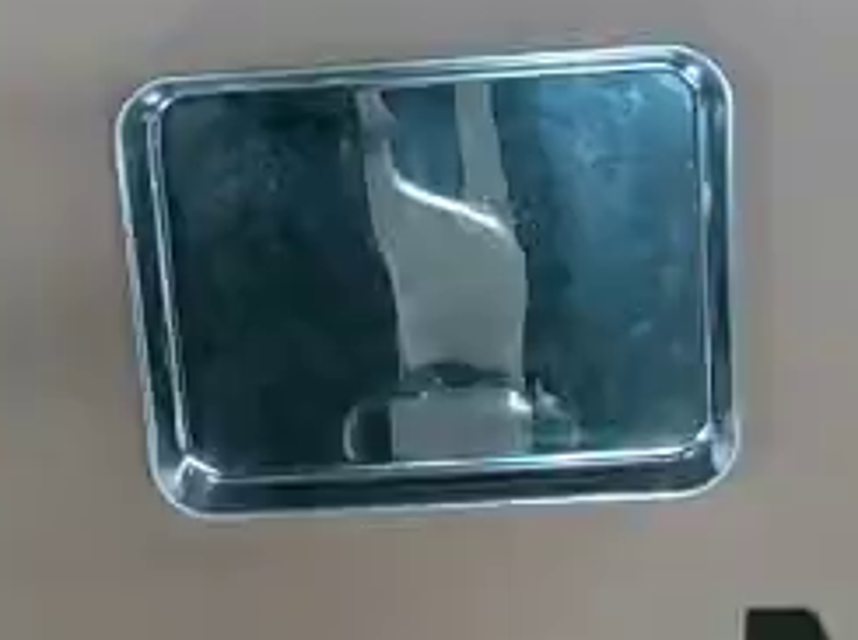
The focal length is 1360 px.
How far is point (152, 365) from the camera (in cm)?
61.6
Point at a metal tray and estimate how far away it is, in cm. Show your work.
Pixel: (432, 281)
Endpoints: (135, 299), (730, 267)
Size in pixels = √((730 - 135)² + (299 - 267)²) = 596 px
Actual size ≈ 26.6 cm
Distance = focal length · actual size / size in pixels = 1360 · 26.6 / 596 = 60.7 cm
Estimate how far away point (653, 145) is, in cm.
59.2
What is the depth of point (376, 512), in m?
0.63
